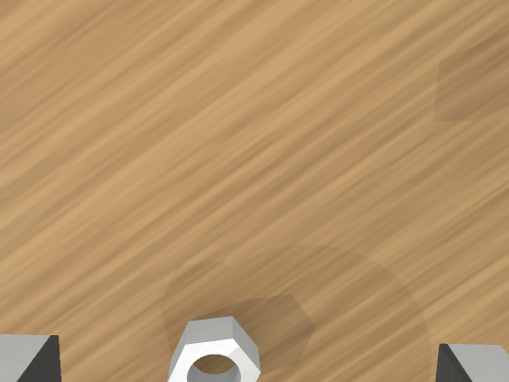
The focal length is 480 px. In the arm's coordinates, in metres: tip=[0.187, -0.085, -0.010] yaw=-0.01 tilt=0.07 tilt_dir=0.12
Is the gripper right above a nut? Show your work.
Nut: pixel (215, 341)
Where the gripper would land: (237, 234)
Gap right in the image ≈ -0.007 m
Gap up in the image ≈ -0.030 m
Image right, in the arm's axes = (cos(yaw), sin(yaw)) = (cos(-0.01), sin(-0.01)) = (1.000, -0.010)
Image up, in the arm's axes = (-sin(yaw), cos(yaw)) = (0.010, 1.000)
Move = gap right × image right + gap up × image up = -0.007 × (1.000, -0.010) + (-0.030) × (0.010, 1.000) = (-0.007, -0.030) m
New position = tip + move = (0.187, -0.085) + (-0.007, -0.030) = (0.180, -0.115) m
Distance to move = √((-0.007)² + (-0.030)²) = 0.031 m
Lined up (within 0.02 m)? 0.031 ≥ 0.02, so no
